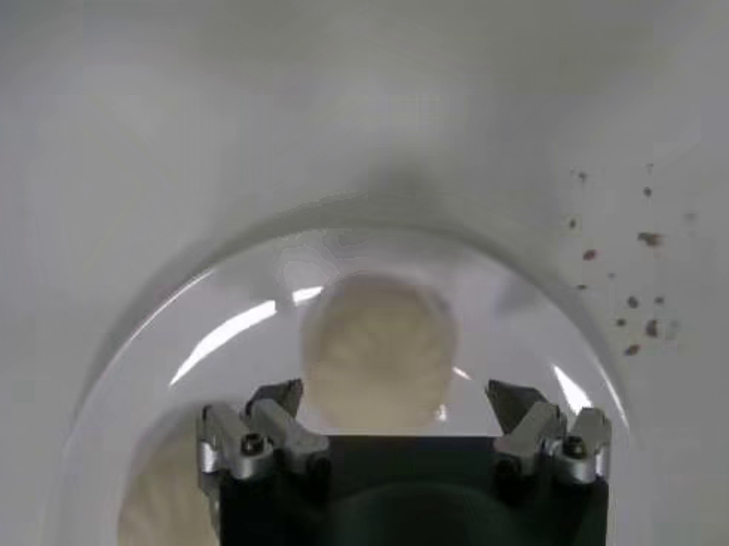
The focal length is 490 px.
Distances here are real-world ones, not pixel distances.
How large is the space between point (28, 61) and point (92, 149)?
0.066 metres

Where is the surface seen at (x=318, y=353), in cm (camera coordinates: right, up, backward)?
(-2.6, -4.6, -27.9)

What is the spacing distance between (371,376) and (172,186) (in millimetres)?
162

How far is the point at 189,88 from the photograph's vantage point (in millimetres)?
299

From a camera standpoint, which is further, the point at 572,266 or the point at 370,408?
the point at 572,266

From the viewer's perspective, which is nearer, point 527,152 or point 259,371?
point 259,371

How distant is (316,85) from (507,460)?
242 millimetres

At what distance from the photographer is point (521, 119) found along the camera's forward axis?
309 mm

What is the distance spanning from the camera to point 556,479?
0.148 metres

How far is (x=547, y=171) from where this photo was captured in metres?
0.307

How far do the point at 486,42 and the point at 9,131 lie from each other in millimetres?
294

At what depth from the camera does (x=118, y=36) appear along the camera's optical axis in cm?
30.0

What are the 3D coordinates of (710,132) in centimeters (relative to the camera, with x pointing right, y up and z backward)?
(22.6, 9.2, -31.5)

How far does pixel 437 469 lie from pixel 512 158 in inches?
8.51

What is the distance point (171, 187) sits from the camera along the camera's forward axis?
29.3 centimetres

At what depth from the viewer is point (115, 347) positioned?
28.4 cm

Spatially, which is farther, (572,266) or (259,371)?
(572,266)

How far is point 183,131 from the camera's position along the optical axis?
297 mm

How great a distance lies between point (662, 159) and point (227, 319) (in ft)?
0.944

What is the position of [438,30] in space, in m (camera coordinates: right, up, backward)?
(0.047, 0.153, -0.310)

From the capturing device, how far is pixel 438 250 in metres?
0.275
